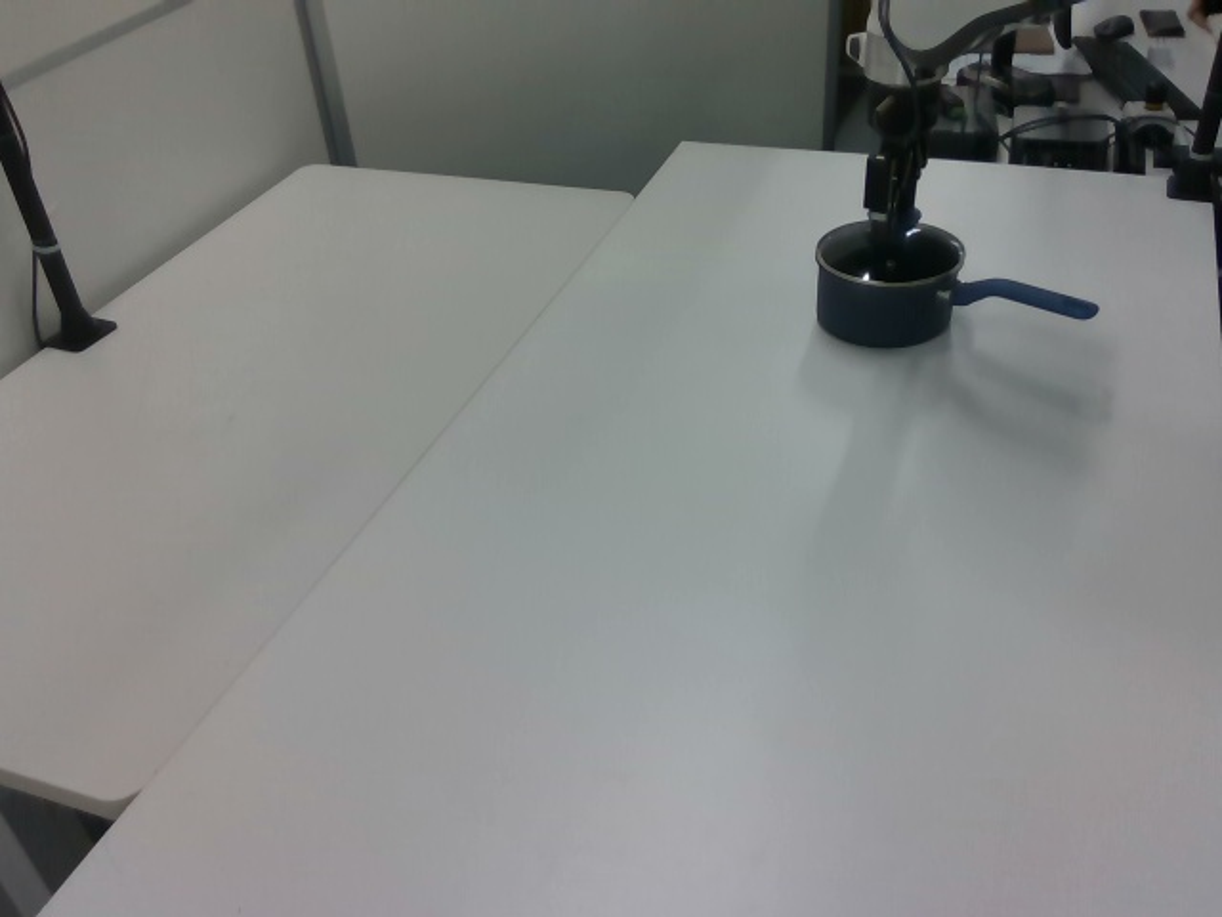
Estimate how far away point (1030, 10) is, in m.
1.00
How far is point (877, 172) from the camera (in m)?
1.25
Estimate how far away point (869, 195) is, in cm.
126.7
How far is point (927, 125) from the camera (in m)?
1.25
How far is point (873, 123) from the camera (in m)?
1.26
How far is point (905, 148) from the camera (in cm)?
127.7
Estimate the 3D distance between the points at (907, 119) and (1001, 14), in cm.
22.0
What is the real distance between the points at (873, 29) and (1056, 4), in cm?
24.4
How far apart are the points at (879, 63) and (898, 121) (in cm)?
6.5
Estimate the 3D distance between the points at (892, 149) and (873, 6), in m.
0.15
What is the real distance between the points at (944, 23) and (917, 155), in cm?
26.2
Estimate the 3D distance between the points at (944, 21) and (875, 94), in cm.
19.4
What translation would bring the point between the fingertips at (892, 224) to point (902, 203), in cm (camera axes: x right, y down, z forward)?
1.7, -2.9, 2.3
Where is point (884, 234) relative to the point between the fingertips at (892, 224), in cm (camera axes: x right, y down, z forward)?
-1.9, 2.0, -4.5
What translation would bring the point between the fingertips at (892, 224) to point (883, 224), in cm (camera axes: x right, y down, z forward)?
-2.3, 1.0, -5.1
